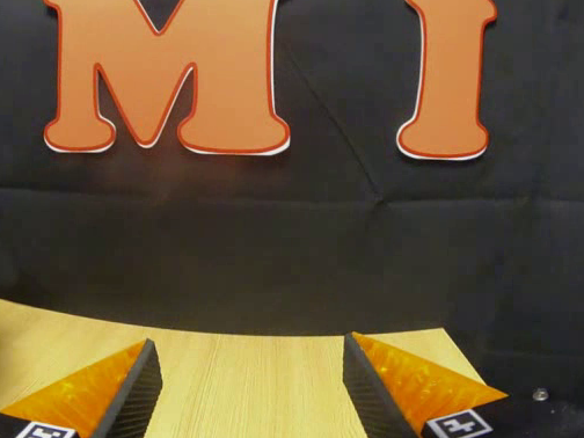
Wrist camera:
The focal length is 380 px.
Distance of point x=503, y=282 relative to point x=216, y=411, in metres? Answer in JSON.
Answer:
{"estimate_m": 0.538}
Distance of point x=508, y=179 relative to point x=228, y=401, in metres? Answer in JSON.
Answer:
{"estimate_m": 0.555}
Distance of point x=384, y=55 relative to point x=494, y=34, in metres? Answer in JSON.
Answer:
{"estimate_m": 0.192}
